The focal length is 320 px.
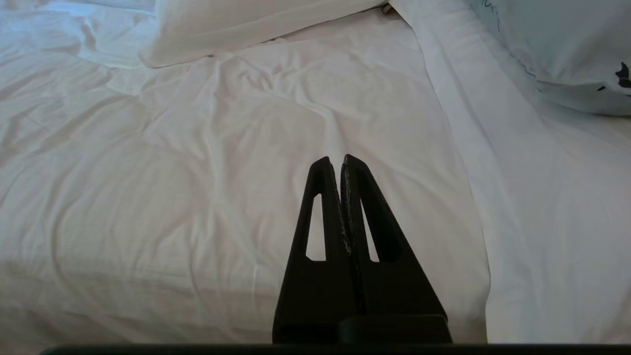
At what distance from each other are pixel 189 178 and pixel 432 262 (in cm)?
28.8

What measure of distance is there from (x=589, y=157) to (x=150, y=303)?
45.0 centimetres

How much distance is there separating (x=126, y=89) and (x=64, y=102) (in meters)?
0.094

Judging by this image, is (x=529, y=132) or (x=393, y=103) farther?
(x=393, y=103)

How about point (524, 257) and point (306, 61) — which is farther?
point (306, 61)

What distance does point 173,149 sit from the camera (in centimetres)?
42.2

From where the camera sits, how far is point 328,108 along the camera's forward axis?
48.9cm

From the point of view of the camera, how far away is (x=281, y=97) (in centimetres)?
51.9

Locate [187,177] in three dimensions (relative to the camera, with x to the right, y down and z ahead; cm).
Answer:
(-15.7, -0.2, 38.4)

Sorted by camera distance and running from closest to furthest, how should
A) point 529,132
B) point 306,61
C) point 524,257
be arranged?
point 524,257 < point 529,132 < point 306,61

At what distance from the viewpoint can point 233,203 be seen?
0.355 m

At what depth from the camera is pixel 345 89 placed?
53.3 centimetres

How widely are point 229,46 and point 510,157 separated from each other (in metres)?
0.553

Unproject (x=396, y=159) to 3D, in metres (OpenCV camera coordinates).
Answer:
(0.101, -0.026, 0.402)

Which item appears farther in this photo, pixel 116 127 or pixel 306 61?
pixel 306 61

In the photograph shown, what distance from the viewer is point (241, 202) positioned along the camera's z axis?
0.356 meters

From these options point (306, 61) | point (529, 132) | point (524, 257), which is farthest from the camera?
point (306, 61)

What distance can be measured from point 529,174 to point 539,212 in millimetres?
44

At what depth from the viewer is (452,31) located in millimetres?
535

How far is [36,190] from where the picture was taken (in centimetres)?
37.5

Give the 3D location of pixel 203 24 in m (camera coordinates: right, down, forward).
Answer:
(-0.218, -0.300, 0.611)

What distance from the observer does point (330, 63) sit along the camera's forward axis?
2.000 ft

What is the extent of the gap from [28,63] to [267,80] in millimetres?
495
